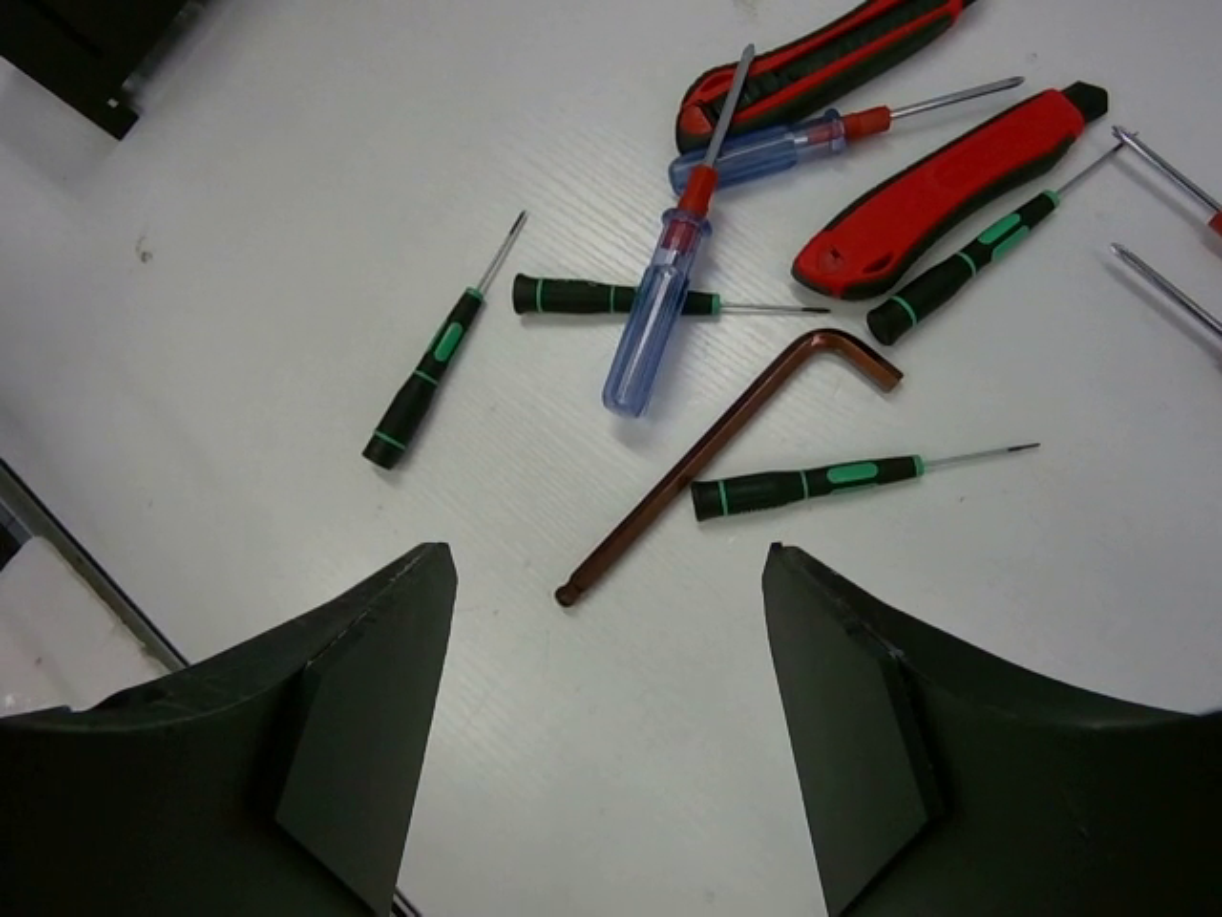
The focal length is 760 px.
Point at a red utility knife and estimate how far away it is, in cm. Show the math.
Position in the image: (888, 228)
Endpoints: (813, 289), (1087, 84)
Size in pixels = √((1087 − 813)² + (289 − 84)²) = 342 px
Real size ≈ 15.6 cm
Distance from the camera = focal length × real size ÷ size in pixels = 760 × 15.6 ÷ 342 = 34.7 cm
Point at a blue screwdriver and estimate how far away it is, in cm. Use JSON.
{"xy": [659, 297], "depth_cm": 32.5}
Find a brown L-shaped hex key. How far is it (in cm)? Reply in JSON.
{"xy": [863, 358], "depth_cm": 32.4}
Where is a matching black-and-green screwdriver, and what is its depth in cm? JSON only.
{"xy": [774, 488], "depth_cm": 31.9}
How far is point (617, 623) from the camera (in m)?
0.333
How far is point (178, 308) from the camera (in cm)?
40.9
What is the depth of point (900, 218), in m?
0.323
